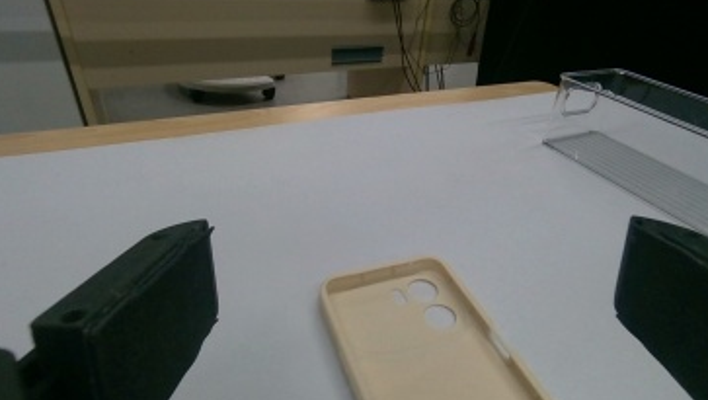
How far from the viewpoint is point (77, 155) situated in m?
0.353

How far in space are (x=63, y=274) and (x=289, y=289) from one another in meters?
0.127

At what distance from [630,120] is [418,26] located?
52.44 inches

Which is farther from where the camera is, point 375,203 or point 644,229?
point 375,203

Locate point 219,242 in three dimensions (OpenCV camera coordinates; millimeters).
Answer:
(-86, 28, 274)

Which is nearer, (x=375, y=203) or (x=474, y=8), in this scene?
(x=375, y=203)

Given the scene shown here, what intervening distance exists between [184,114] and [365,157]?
177.4 cm

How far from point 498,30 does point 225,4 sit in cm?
89.5

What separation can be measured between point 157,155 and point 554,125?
38.6 cm

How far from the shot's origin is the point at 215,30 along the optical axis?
133.0cm

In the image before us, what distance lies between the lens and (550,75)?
1.273 metres

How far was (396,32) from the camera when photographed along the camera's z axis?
1.588 metres

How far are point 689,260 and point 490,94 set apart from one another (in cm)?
60.1

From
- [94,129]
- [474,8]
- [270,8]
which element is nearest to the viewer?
[94,129]

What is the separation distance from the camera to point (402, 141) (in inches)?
16.71

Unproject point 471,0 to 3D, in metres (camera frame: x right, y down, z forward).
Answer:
(0.454, -0.770, 1.626)

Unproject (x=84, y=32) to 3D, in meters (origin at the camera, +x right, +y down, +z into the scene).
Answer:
(-0.743, -0.463, 1.193)

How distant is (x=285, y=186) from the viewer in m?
0.337

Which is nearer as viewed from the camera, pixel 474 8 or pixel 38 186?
pixel 38 186

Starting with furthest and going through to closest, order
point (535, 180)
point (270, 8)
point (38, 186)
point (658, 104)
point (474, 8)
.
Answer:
point (474, 8), point (270, 8), point (658, 104), point (535, 180), point (38, 186)

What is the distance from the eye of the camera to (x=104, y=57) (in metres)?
1.245

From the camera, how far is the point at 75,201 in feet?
0.978

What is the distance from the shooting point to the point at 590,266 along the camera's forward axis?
279mm
